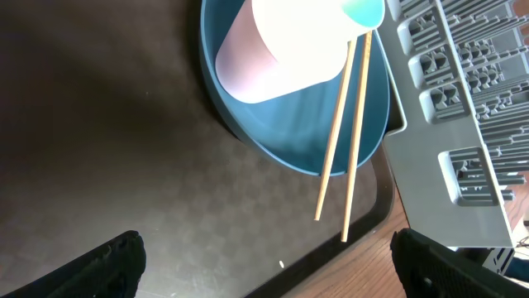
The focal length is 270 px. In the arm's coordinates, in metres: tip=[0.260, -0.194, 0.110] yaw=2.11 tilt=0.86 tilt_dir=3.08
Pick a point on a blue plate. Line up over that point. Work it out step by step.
Blue plate: at (282, 125)
Spot straight below the gripper: (175, 226)
Offset right in the image: about 0.091 m
Offset up in the image: about 0.089 m
Image right, in the arm's axes = (cos(yaw), sin(yaw)) = (cos(2.11), sin(2.11)) = (-0.513, 0.858)
Image up, in the arm's axes = (-sin(yaw), cos(yaw)) = (-0.858, -0.513)
Move = offset right * image right + offset up * image up = 0.091 * (-0.513, 0.858) + 0.089 * (-0.858, -0.513) = (-0.123, 0.032) m
Goal = tip + move = (0.260, -0.194) + (-0.123, 0.032) = (0.137, -0.162) m
Length of the move = sqrt((-0.123)^2 + 0.032^2) = 0.127 m
Lined up to begin with (within 0.02 m)? 0.127 >= 0.02, so no
